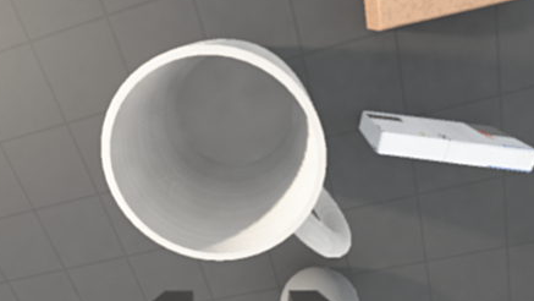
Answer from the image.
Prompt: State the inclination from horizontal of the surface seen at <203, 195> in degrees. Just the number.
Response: 86

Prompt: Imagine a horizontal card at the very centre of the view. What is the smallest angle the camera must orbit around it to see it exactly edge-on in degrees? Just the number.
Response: 72

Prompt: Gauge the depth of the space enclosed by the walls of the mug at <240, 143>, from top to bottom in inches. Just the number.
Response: 3.1

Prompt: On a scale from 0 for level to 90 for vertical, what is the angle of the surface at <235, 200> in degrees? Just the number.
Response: 86

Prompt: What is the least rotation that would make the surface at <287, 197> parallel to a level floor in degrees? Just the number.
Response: 89

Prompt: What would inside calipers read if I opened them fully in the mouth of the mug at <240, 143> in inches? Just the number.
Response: 2.6

